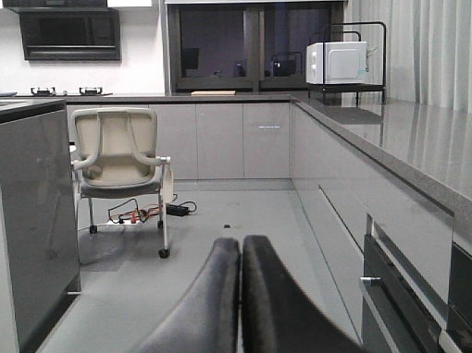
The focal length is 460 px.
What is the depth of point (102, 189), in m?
2.55
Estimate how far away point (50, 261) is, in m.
1.92
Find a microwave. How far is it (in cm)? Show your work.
Position in the image: (336, 62)
Edges: (336, 42), (336, 83)
Apparent span = 83 - 42 = 41 px
Physical span ≈ 23.9 cm
Distance from the camera = focal length * physical span / apparent span = 460 * 23.9 / 41 = 268.1 cm
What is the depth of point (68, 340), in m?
1.64
